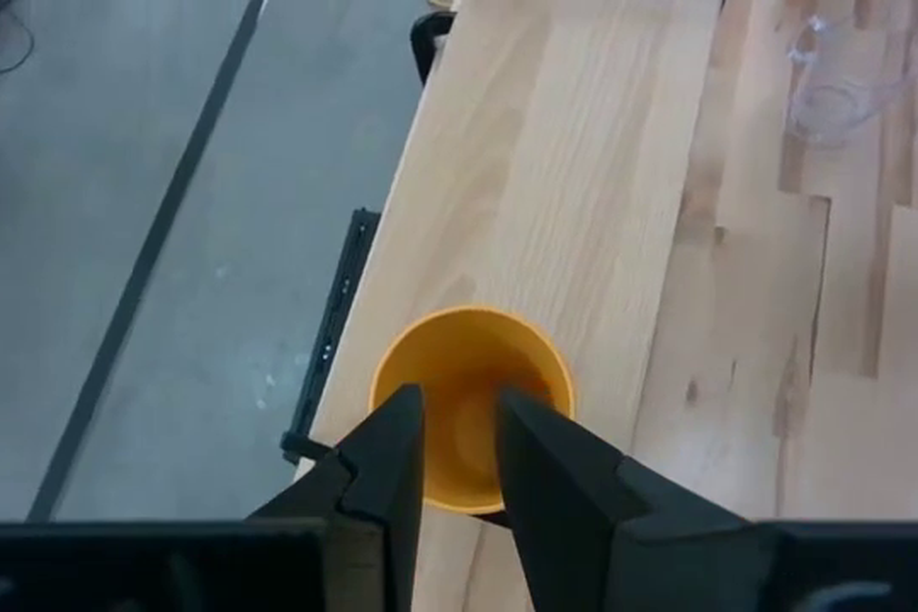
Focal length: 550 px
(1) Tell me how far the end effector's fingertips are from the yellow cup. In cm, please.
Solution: 15.6 centimeters
